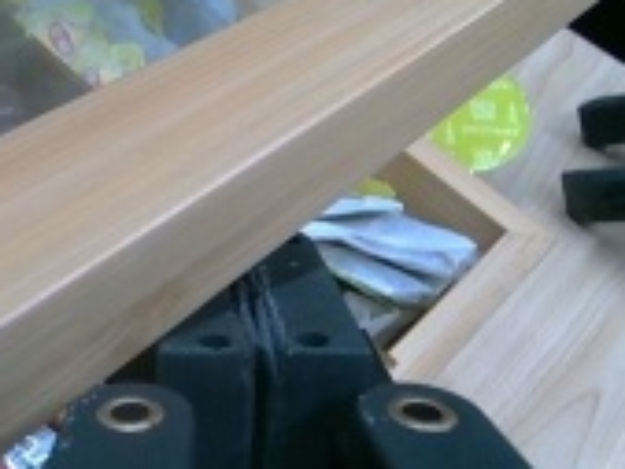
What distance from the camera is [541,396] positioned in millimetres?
315

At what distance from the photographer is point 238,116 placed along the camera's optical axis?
96 mm

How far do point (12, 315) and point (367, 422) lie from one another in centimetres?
3.3

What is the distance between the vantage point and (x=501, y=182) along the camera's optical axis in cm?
38.9

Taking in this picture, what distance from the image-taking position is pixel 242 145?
9.0 centimetres

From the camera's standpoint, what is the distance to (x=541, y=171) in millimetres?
405

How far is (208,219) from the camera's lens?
0.085 m

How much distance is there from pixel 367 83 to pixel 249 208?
24mm

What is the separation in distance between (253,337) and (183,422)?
18 mm

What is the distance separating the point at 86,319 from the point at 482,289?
0.553 ft

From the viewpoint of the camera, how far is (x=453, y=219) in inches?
9.97

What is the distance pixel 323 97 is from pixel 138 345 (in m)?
0.038

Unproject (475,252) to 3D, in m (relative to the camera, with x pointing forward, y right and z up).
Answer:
(0.249, 0.046, -0.005)

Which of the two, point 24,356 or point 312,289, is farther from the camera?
point 312,289

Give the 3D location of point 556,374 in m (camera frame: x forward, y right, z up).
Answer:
(0.325, 0.089, -0.053)

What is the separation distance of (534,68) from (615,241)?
0.119 metres

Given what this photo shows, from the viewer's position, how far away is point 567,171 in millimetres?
378

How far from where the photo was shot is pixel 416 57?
111 millimetres

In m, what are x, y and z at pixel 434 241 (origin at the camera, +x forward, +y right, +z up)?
(0.237, 0.032, -0.002)
